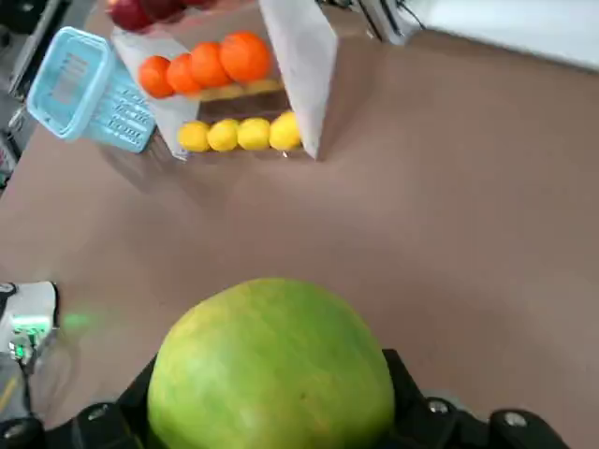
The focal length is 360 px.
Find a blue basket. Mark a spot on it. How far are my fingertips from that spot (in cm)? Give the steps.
Where the fingertips would meet: at (280, 353), depth ≈ 15.6 cm
Blue basket: at (65, 93), depth ≈ 80.5 cm
Forward = object depth − fingertip depth = 80.5 − 15.6 = 64.9 cm
Right of the fingertips ≈ -51.8 cm
Down from the fingertips ≈ -35.3 cm
Total distance = √(forward² + right² + down²) = √(64.9² + (-51.8)² + (-35.3)²) = 90.2 cm
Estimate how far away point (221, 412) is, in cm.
9.3
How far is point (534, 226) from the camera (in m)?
0.43
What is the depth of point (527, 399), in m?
0.40
